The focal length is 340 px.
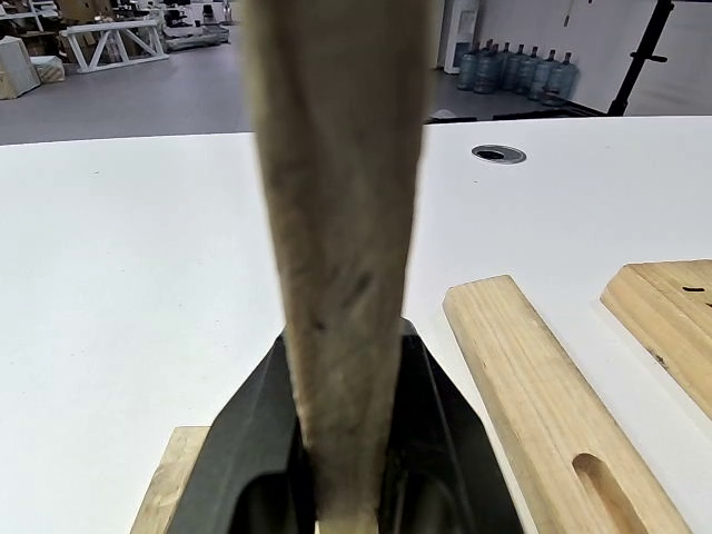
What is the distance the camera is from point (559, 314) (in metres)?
0.17

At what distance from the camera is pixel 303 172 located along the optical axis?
1.48 inches

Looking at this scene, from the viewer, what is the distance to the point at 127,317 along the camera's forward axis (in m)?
0.17

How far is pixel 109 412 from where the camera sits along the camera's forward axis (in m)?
0.13

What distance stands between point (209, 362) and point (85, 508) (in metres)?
0.06

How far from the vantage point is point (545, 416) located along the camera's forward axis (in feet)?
0.37

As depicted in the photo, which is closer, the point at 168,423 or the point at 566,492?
the point at 566,492

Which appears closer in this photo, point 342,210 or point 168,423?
point 342,210

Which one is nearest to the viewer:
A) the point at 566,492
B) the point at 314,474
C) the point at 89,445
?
the point at 314,474

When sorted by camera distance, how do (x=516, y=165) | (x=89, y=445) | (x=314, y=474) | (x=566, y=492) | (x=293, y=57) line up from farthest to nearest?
(x=516, y=165), (x=89, y=445), (x=566, y=492), (x=314, y=474), (x=293, y=57)

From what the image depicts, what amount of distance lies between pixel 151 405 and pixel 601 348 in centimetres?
20.0

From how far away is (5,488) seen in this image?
0.366ft

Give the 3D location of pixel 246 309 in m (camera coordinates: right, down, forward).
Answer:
(-0.057, 0.010, 0.175)

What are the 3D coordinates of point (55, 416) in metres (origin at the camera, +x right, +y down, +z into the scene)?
(-0.119, 0.049, 0.132)

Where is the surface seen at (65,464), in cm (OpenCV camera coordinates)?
(-10.3, 6.2, 11.9)

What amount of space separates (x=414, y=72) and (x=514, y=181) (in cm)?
28.9

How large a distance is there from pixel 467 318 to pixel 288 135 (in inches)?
5.07

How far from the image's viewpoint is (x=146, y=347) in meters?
0.16

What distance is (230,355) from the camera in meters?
0.15

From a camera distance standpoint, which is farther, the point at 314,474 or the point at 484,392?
the point at 484,392

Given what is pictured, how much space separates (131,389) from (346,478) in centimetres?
12.3

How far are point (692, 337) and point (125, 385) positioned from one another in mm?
241

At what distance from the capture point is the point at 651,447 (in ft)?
0.42
